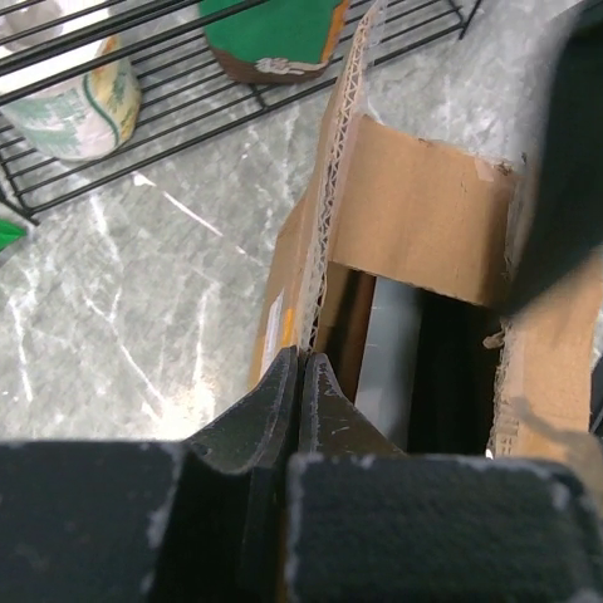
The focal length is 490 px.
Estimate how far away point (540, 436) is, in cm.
22.9
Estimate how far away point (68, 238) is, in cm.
40.0
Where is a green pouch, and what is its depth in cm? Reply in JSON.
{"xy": [279, 40], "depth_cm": 37.2}
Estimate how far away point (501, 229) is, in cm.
24.3
